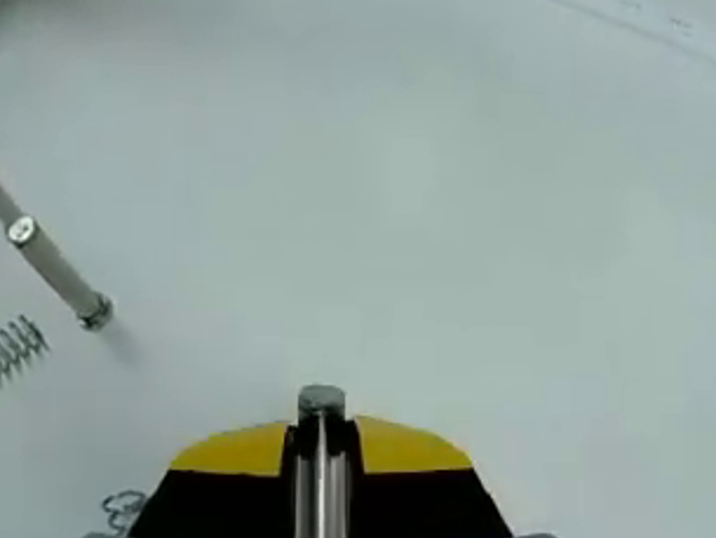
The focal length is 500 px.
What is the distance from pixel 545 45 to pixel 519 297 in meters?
0.182

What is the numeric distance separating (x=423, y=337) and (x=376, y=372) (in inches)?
0.84

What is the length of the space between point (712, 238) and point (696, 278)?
0.027 metres

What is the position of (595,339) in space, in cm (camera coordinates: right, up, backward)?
(8.8, -2.8, -17.0)

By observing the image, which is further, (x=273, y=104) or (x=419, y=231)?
(x=273, y=104)

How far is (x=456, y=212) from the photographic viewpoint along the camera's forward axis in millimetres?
206

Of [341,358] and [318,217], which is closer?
[341,358]

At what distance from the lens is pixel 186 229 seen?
210 mm

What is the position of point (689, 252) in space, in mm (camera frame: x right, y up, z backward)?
(147, 2, -185)

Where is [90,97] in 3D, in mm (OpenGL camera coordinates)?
(-174, 109, -277)

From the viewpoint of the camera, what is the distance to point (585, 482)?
0.466ft

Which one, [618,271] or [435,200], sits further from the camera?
[435,200]

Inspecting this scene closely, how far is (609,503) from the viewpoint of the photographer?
0.137 meters

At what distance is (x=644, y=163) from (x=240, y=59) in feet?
0.788

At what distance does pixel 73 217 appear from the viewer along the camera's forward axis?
21.9cm

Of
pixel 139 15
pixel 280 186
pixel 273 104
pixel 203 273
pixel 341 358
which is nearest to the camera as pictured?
pixel 341 358

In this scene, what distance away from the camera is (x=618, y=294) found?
179 mm

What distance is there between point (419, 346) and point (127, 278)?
12.4cm

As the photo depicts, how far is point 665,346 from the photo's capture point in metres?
0.165

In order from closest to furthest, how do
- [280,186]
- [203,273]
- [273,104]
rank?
[203,273]
[280,186]
[273,104]

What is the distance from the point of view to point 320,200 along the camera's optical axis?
21.5 centimetres

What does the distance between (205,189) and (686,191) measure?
0.234 m

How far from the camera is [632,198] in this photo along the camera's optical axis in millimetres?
204
